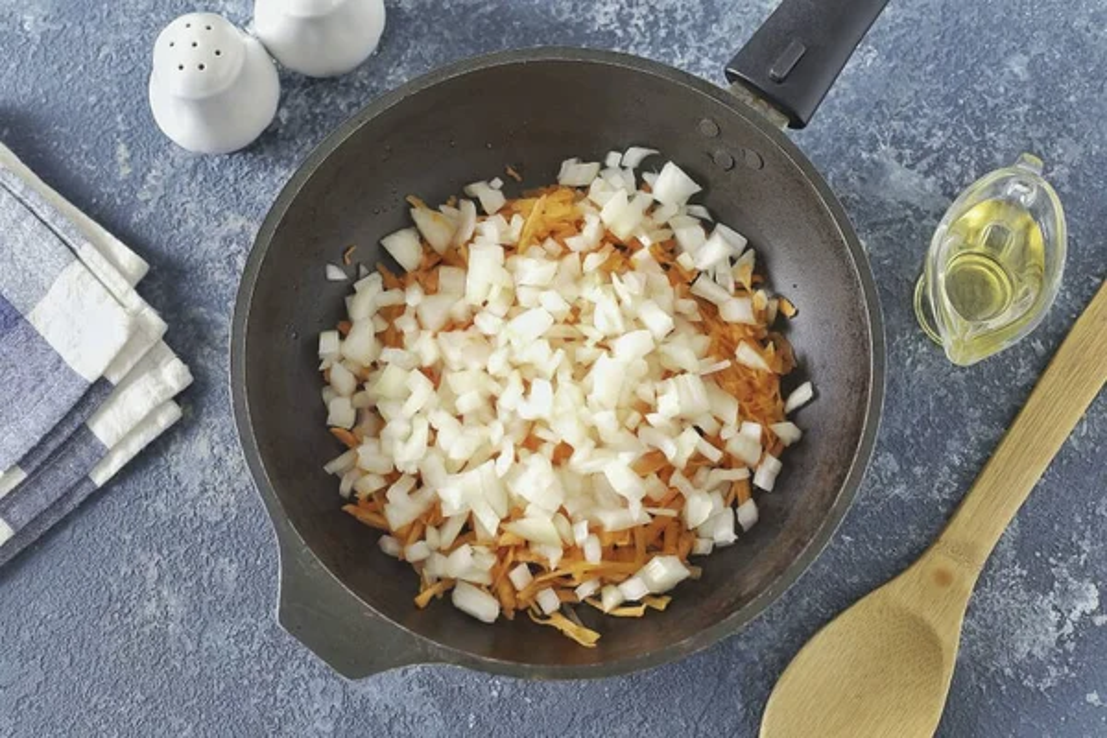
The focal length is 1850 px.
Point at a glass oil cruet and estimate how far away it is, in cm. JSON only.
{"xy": [993, 262], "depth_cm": 76.5}
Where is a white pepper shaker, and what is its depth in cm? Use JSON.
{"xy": [211, 83], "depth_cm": 73.9}
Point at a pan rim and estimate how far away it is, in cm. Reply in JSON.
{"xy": [644, 69], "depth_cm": 72.1}
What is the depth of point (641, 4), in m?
0.790
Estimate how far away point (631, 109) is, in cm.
75.5
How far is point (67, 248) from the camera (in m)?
0.769
